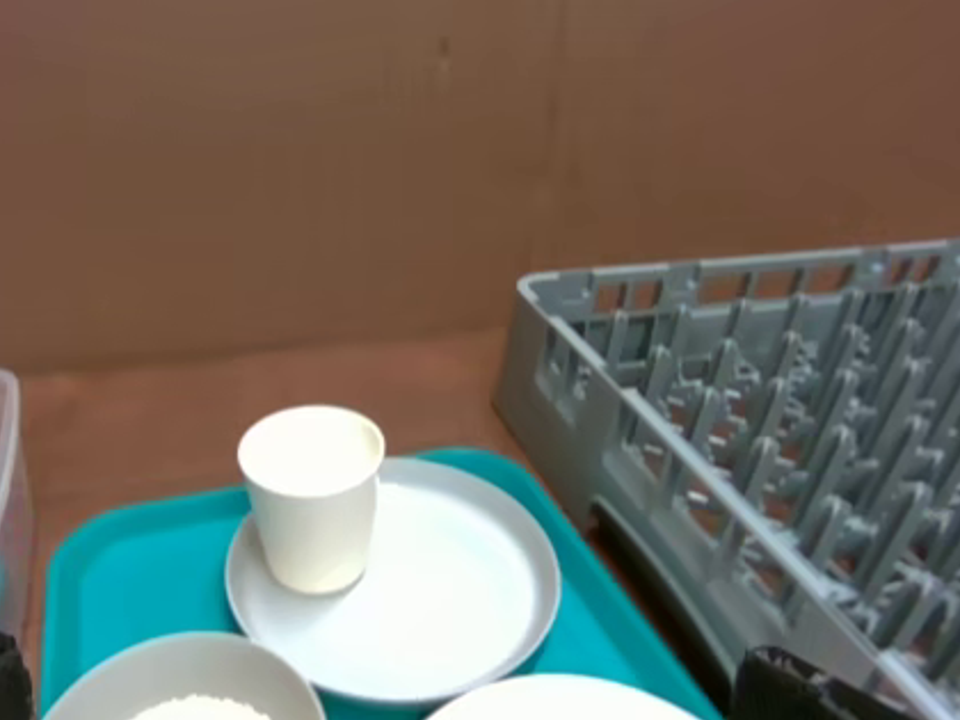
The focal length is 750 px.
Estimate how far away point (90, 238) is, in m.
0.581
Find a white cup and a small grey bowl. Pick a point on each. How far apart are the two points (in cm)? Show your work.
White cup: at (312, 451), depth ~ 41.5 cm
Small grey bowl: at (184, 664), depth ~ 34.2 cm
Offset in the image plane ~ 10.8 cm
Depth offset = 41.5 - 34.2 = 7.3 cm
Straight-line distance = sqrt(offset in the image plane**2 + depth offset**2) = sqrt(10.8**2 + 7.3**2) = 13.0 cm
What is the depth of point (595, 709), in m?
0.350
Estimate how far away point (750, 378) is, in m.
0.615
